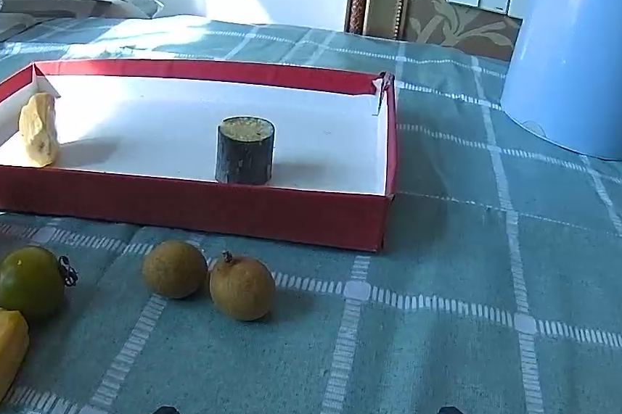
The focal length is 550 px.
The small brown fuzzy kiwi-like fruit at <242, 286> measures 30 mm across.
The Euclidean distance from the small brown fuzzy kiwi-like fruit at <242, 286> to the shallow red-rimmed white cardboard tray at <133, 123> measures 220 mm.
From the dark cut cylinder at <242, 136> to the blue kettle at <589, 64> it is 314 mm.
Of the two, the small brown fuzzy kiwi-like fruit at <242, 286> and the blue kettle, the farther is the blue kettle.
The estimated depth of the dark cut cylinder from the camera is 309 mm.
